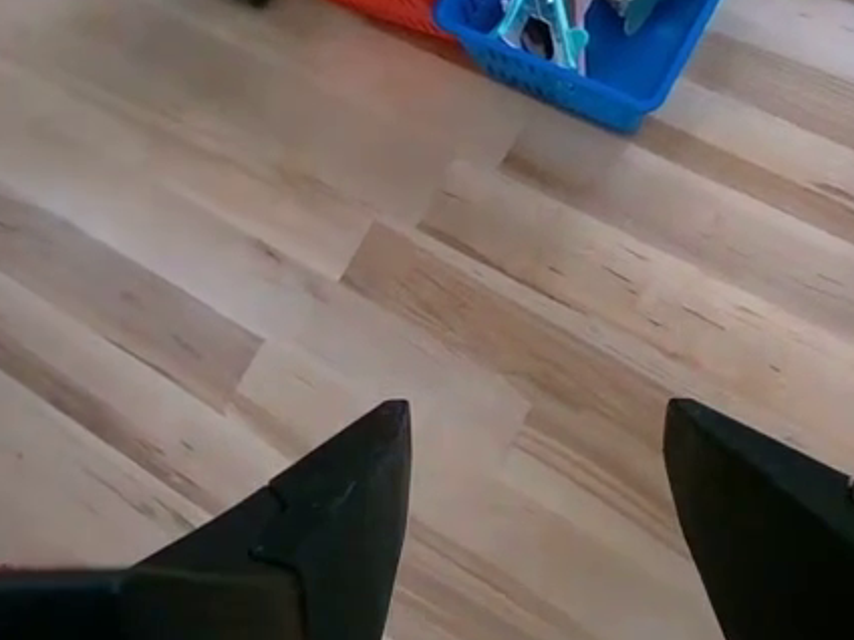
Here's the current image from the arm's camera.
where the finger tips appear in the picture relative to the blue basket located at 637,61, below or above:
below
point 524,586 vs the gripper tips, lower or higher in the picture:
lower
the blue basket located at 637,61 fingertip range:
11.0 in
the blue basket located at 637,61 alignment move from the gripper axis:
right 2.7 in; up 2.3 in
